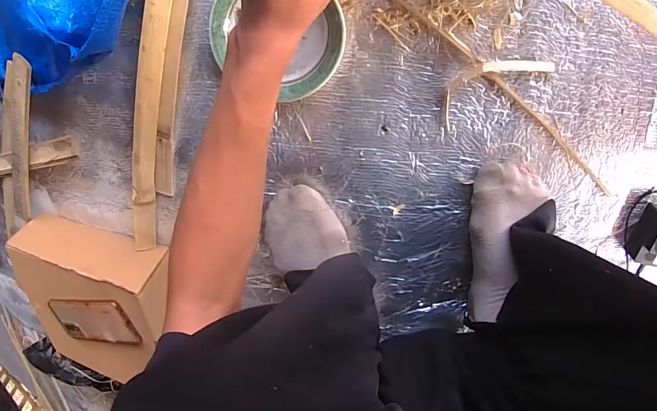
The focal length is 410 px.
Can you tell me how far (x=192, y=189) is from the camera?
0.305 metres

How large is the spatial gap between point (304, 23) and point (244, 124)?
0.272ft

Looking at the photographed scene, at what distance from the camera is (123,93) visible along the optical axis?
425 millimetres

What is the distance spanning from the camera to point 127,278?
459mm

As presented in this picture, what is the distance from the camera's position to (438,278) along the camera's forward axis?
0.503m

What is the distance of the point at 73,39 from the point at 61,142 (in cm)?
20.3

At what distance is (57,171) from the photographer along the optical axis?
1.628 feet

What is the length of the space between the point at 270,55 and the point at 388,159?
196 mm

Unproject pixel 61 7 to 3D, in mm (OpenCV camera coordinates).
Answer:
(-238, -159, 267)

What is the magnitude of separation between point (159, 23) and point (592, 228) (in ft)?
1.824

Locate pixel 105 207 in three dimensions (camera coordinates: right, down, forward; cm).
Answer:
(-31.2, 1.5, 51.3)

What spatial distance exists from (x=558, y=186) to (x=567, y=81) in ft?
0.404

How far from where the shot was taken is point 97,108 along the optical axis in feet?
1.431

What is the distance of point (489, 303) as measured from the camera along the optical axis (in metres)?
0.424

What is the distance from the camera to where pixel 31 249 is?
17.96 inches

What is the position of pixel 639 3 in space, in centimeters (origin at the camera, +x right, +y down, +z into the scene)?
(25.8, -15.1, 22.8)

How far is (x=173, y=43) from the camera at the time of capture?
375 millimetres

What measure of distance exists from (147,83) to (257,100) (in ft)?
0.625
